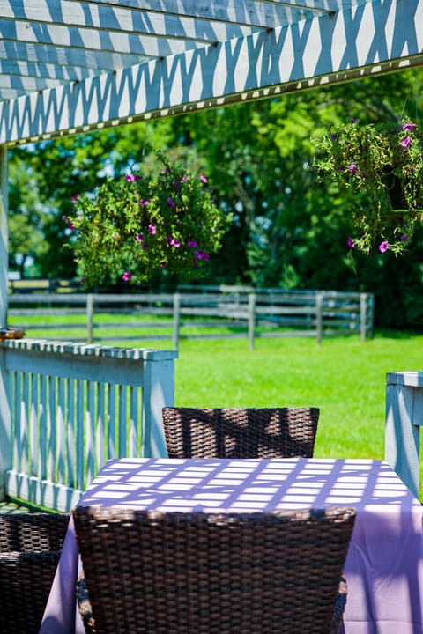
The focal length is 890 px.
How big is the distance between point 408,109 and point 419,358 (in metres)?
5.14

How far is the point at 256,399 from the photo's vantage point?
10.4 m

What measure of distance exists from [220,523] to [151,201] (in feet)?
10.9

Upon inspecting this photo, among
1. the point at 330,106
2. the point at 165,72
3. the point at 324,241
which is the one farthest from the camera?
the point at 324,241

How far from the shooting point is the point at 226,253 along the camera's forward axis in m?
27.2

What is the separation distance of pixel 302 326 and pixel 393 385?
19605 mm

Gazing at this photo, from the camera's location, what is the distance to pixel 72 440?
542cm

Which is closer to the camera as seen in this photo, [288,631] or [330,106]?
[288,631]

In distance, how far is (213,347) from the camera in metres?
16.5

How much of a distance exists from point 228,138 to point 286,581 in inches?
746

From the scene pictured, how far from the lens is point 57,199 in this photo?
27359 millimetres

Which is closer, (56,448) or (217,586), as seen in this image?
(217,586)

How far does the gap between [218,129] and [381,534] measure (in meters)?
18.3

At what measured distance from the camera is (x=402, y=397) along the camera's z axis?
3803mm

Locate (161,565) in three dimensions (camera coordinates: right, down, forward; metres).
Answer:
(-0.12, 0.58, 2.09)

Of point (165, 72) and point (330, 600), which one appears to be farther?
point (165, 72)

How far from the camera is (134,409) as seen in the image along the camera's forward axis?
188 inches

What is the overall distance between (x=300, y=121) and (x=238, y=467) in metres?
13.3

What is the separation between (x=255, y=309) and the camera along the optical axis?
17156 mm

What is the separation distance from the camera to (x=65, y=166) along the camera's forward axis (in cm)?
2353

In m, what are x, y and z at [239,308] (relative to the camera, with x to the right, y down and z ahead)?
(0.60, -0.18, 19.22)

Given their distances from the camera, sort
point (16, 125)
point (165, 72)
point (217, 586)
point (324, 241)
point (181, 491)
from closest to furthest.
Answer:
point (217, 586) → point (181, 491) → point (165, 72) → point (16, 125) → point (324, 241)

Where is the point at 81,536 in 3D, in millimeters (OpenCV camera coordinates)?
(-301, 509, 2068)
